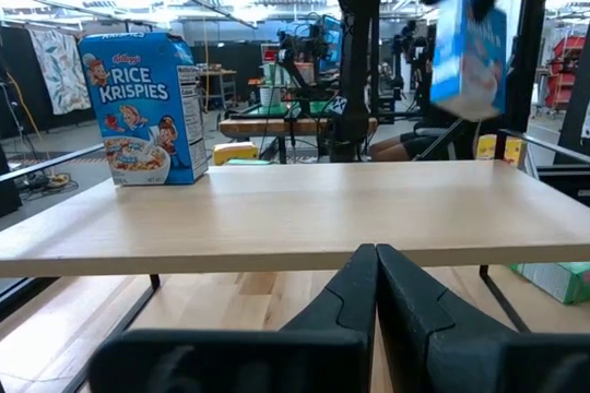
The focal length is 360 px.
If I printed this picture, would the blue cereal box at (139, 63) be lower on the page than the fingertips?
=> No.
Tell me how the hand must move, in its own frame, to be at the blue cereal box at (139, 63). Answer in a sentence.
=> The displacement from the fingertips to the blue cereal box at (139, 63) in the end-effector frame is 176mm left, 62mm up and 202mm forward.
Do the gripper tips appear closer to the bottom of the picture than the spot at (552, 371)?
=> No.
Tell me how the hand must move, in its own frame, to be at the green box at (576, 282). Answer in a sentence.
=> The displacement from the fingertips to the green box at (576, 282) in the end-effector frame is 228mm right, 150mm down and 218mm forward.
